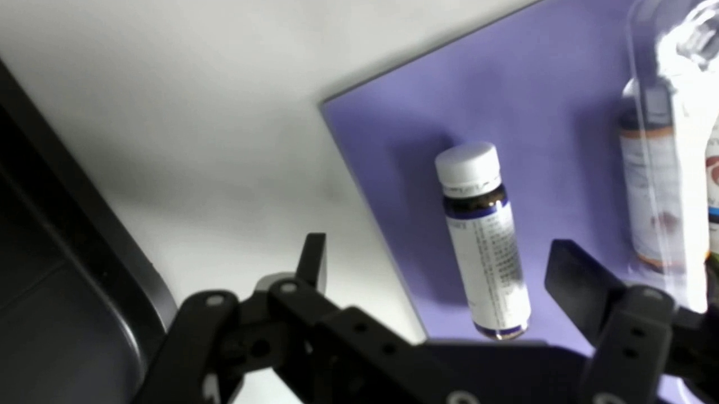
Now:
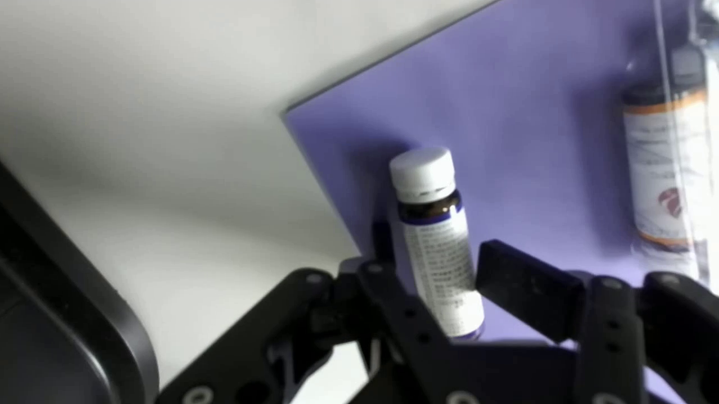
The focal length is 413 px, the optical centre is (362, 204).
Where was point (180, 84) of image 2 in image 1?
[226, 71]
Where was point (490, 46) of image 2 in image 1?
[522, 49]
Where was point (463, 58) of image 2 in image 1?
[495, 60]
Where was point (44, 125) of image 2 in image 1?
[99, 102]
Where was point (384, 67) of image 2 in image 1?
[419, 64]
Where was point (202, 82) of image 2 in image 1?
[247, 71]
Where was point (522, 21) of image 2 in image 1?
[555, 27]
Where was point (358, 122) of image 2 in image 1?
[390, 116]
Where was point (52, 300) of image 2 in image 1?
[92, 267]
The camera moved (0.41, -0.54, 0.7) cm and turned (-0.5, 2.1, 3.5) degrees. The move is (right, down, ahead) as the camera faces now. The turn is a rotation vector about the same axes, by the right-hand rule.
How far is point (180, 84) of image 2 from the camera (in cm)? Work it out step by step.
Same point in image 1: (226, 71)
Lens distortion: small
With the camera's turn undone = (226, 71) rotated by (0.5, -2.1, -3.5) degrees = (200, 74)
Disparity in x = 200 - 180 = 20 px
Pixels from centre = 200 - 362 = -162 px
Depth = (focal length * move right - pixels from centre * move ahead) / disparity = (413 * 0.41 - (-162) * 0.7) / 20 = (169.33 - (-113.4)) / 20 = 282.73 / 20 = 14.1 cm
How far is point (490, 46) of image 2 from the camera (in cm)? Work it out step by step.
Same point in image 1: (522, 49)
Lens distortion: small
With the camera's turn undone = (522, 49) rotated by (0.5, -2.1, -3.5) degrees = (496, 38)
Disparity in y = 38 - 46 = -8 px, too small to triangulate
Depth by eye ≈ 14.5 cm
